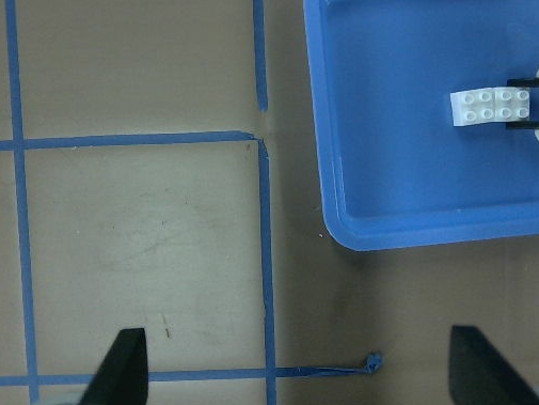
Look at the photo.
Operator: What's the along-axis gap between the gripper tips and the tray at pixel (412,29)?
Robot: about 33.9 centimeters
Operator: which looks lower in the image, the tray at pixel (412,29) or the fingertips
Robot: the fingertips
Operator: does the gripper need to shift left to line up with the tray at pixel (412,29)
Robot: nope
